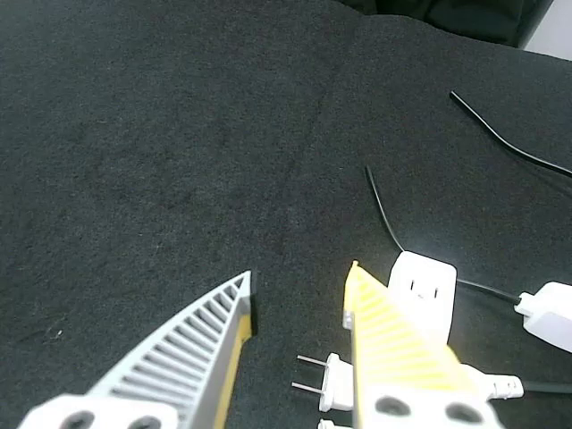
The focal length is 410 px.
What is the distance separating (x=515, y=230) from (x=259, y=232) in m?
0.16

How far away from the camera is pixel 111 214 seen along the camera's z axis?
23.6 centimetres

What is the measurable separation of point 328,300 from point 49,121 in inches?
8.60

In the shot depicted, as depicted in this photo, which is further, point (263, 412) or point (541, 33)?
point (541, 33)

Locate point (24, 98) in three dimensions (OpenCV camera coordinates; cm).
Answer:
(-17.7, -7.8, 28.6)

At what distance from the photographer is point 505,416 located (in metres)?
0.19

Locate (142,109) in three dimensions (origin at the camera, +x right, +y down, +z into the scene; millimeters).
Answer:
(-95, -71, 288)

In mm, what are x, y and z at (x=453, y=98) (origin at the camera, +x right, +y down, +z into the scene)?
(138, -87, 319)

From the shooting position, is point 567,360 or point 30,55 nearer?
point 567,360

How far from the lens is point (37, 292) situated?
20.5 centimetres

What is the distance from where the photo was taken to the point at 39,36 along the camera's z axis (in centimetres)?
33.1

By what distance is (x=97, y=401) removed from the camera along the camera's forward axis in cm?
7.3

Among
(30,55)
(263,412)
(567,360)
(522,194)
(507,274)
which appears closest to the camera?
(263,412)

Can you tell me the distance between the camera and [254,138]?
0.28 meters

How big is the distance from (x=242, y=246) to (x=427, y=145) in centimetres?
15.3

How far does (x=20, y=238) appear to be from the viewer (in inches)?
8.75

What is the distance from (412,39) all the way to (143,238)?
0.29 meters

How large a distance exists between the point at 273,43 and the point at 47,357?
28.3 centimetres

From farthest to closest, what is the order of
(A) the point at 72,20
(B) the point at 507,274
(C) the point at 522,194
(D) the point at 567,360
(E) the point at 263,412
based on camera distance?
(A) the point at 72,20
(C) the point at 522,194
(B) the point at 507,274
(D) the point at 567,360
(E) the point at 263,412

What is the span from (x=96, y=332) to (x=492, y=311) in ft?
0.66

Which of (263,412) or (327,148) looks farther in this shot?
(327,148)

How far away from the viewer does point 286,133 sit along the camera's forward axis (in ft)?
0.93

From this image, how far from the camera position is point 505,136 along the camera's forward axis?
29.8cm
